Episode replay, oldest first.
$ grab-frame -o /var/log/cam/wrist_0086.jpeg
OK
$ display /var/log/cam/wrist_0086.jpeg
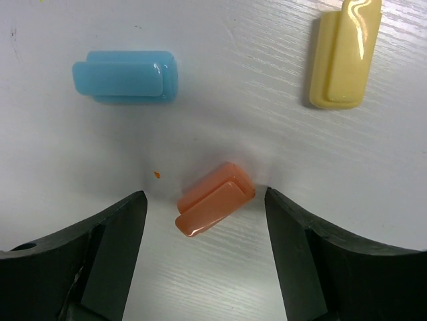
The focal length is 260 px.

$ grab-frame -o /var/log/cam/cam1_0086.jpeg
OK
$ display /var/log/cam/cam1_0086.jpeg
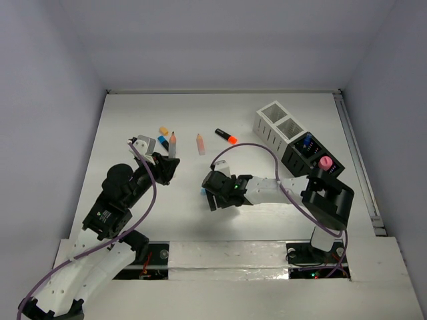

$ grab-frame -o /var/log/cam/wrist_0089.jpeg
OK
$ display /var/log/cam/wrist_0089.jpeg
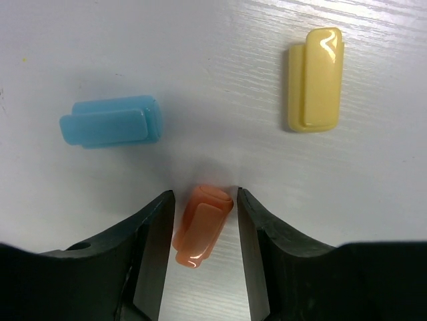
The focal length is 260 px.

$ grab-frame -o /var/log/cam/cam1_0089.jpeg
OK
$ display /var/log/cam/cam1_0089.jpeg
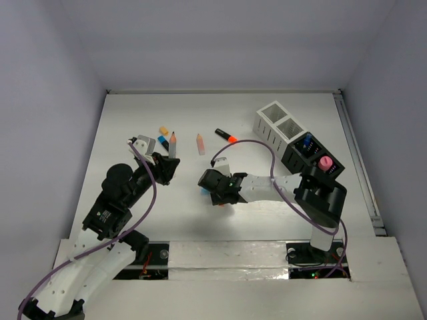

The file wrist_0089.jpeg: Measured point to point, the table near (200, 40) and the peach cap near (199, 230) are 3.8 inches apart.
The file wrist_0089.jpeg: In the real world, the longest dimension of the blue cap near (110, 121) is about 1.8 inches.
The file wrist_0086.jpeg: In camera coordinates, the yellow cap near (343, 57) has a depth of 4.2 inches.
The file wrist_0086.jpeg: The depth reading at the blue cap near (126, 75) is 4.6 inches.
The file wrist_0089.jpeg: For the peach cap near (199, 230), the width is 0.9 inches.
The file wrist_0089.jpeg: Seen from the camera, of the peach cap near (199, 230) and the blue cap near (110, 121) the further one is the peach cap.
